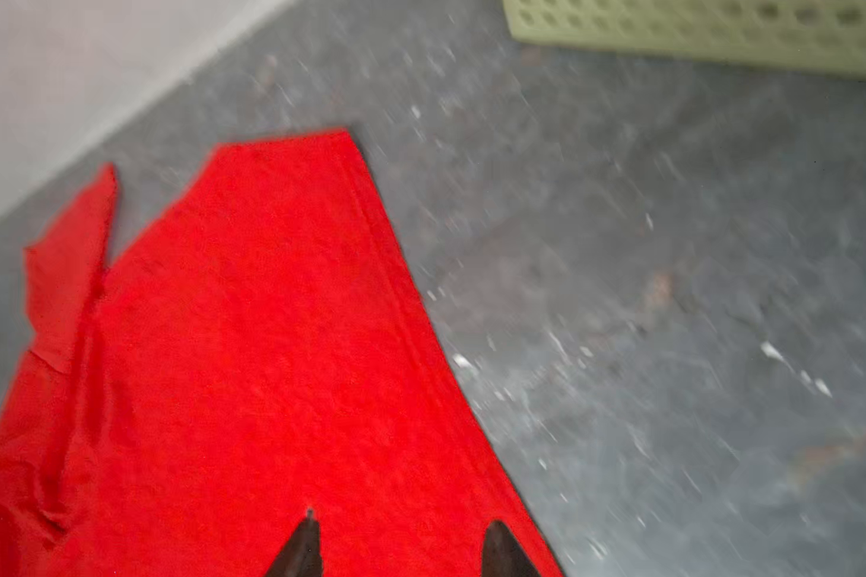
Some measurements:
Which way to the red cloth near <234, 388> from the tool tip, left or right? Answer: Left.
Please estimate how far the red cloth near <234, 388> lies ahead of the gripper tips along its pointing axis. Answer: Roughly 21.0 centimetres.
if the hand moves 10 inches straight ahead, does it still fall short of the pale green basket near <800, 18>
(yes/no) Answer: No.
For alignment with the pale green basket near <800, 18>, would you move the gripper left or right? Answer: Right.
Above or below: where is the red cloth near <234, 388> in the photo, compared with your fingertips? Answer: Above.
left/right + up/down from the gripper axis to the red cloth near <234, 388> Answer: Left by 13.8 centimetres; down by 11.9 centimetres.
